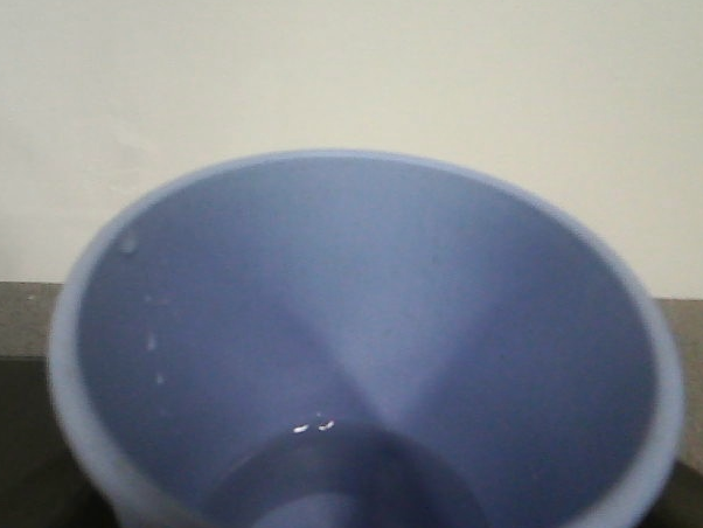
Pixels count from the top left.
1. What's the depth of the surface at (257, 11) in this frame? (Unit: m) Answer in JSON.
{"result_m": 0.376}
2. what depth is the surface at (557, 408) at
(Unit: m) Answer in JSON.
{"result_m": 0.101}
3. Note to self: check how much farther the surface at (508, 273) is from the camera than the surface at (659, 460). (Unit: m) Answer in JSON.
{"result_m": 0.050}
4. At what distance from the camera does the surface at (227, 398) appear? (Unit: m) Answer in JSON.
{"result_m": 0.098}
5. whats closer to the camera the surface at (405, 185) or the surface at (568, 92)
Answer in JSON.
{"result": "surface at (405, 185)"}
